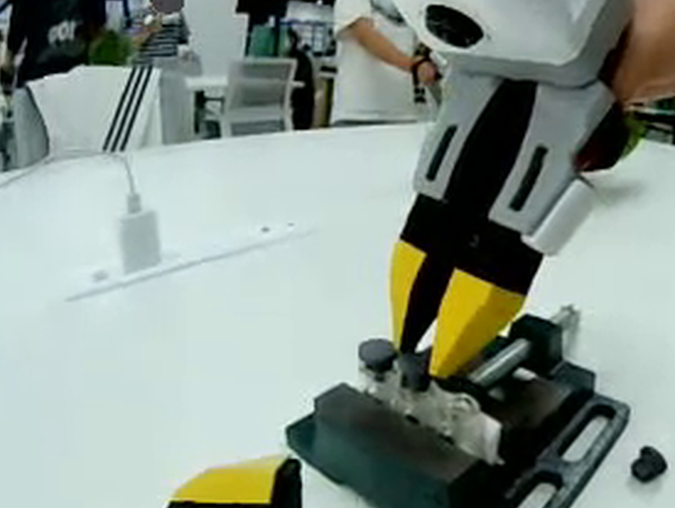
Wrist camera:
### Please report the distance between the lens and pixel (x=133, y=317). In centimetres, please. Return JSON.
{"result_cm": 38.6}

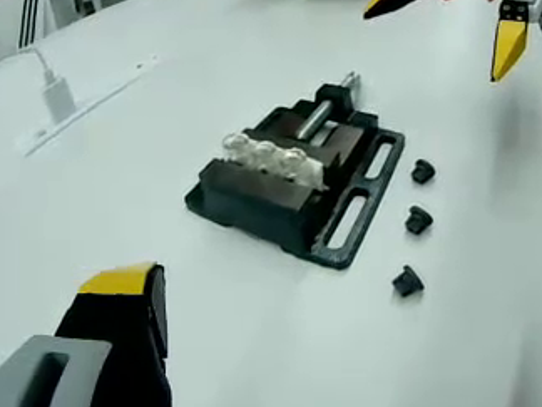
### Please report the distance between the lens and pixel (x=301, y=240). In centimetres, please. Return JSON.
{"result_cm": 21.9}

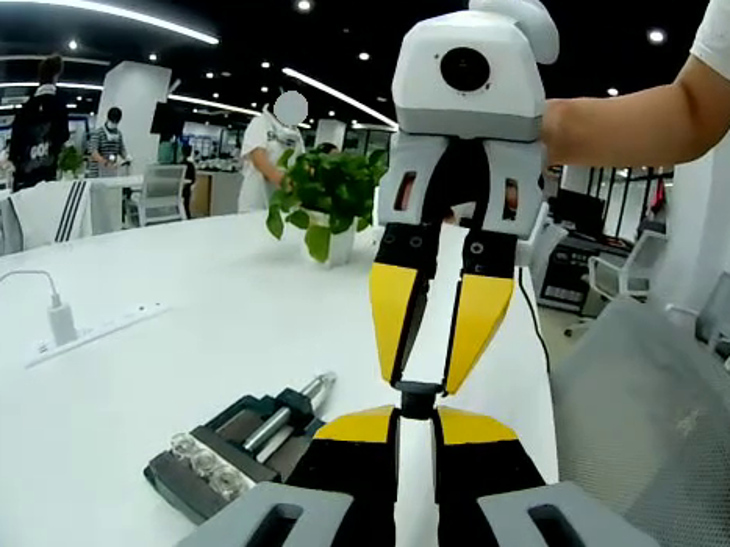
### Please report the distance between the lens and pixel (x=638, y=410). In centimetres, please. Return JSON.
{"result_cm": 21.7}

